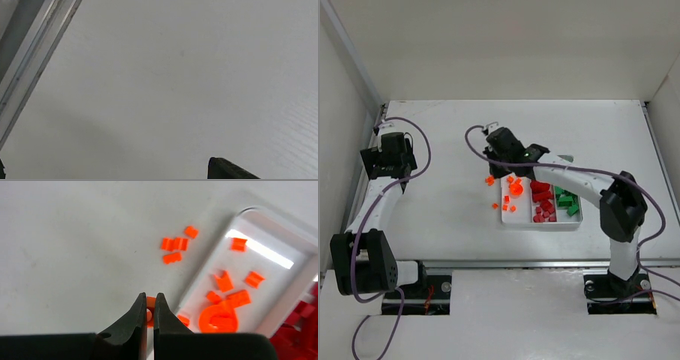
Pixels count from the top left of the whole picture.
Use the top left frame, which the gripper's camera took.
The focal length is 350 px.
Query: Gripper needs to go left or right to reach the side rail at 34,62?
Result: left
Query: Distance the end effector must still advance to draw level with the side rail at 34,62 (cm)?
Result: About 17.4 cm, forward only.
